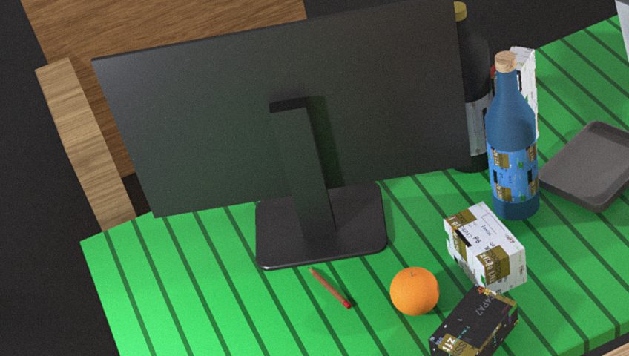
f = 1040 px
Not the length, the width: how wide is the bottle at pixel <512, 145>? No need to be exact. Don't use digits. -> seven centimetres
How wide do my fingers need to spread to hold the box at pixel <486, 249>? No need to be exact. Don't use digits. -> ten centimetres
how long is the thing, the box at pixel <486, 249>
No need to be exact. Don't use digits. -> fourteen centimetres
